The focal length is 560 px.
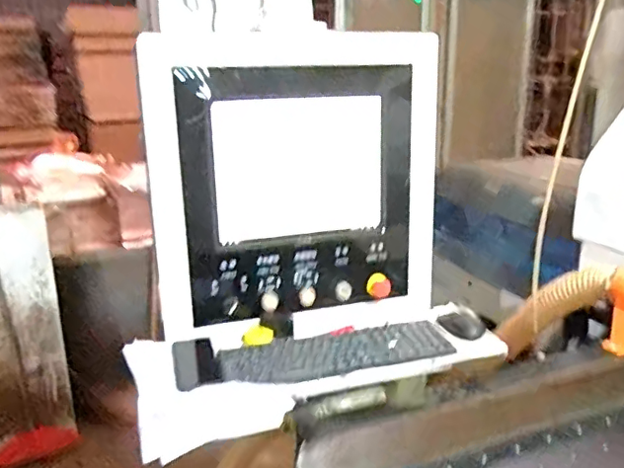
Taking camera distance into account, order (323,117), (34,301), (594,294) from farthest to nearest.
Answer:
(34,301) → (594,294) → (323,117)

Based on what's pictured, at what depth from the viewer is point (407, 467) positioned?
954 millimetres

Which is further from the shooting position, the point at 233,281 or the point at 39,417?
the point at 39,417

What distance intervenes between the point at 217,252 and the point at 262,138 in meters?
0.237

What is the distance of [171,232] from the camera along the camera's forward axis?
105.3 centimetres

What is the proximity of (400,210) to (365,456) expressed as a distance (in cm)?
49.6

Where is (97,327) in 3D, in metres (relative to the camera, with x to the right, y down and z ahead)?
(-0.946, 0.411, 2.465)

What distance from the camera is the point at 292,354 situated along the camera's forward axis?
1003 mm

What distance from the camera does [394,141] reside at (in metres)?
1.149

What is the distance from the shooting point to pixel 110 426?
7.869 ft

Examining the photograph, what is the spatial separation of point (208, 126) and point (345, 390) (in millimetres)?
530

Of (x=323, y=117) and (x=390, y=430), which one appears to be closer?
(x=390, y=430)

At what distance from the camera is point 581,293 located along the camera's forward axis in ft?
4.165

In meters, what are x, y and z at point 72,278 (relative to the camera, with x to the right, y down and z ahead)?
(-1.077, 0.202, 2.517)

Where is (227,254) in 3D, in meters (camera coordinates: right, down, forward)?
(-0.166, 0.040, 1.102)

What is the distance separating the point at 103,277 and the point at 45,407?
591mm

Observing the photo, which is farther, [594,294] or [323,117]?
[594,294]

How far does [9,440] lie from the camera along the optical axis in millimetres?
2301

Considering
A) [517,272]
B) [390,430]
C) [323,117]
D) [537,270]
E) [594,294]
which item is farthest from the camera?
[517,272]

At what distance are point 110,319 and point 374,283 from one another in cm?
168.8

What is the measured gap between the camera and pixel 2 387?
232.0 centimetres

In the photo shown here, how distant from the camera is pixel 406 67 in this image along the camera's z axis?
1.112 metres

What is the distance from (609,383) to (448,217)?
0.903 m
